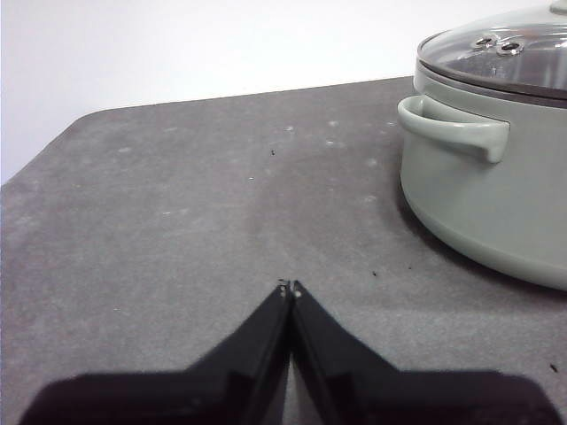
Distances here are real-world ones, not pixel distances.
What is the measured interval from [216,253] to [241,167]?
0.169 m

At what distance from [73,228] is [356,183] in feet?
0.953

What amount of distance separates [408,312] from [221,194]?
242 millimetres

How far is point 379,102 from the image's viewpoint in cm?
64.7

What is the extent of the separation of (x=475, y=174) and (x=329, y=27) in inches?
21.71

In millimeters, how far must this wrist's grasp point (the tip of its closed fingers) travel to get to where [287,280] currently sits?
178

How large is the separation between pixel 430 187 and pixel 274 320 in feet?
0.754

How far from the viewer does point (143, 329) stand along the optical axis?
0.922 feet

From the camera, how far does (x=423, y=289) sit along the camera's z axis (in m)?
0.287

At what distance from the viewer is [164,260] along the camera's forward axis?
344 millimetres

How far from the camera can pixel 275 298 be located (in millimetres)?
115

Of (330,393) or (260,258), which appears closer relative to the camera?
(330,393)

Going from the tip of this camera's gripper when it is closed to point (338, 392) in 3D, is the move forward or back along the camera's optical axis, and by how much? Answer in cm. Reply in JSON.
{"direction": "back", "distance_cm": 6.9}

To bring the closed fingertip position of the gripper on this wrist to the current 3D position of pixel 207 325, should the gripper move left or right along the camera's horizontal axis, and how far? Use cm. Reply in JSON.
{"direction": "left", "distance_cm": 5.7}

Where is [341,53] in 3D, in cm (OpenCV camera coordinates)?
(9.4, -29.3, 74.0)

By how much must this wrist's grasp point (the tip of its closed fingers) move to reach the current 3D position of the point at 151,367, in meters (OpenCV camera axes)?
(-0.087, 0.070, 0.122)

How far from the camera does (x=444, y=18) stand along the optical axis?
0.726m

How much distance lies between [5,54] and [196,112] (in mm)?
331

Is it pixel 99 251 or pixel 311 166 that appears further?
pixel 311 166

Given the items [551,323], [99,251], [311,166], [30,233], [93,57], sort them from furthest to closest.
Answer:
[93,57]
[311,166]
[30,233]
[99,251]
[551,323]

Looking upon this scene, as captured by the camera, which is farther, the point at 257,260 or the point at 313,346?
the point at 257,260

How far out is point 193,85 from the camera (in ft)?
2.419

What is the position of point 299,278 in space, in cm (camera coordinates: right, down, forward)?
(0.8, 5.1, 31.0)

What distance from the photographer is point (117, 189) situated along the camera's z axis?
0.469 meters

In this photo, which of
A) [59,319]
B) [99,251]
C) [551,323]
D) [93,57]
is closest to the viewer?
[551,323]

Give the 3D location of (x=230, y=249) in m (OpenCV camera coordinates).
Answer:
(-0.052, 0.031, 0.350)

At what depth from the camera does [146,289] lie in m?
0.315
